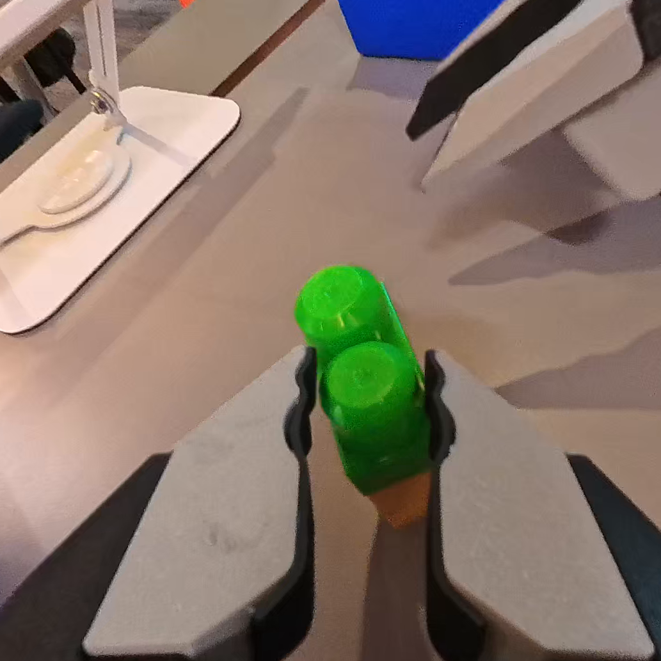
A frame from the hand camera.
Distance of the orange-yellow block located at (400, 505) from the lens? 0.162 meters
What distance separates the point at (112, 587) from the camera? 0.069 meters
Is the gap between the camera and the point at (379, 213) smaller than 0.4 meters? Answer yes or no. Yes
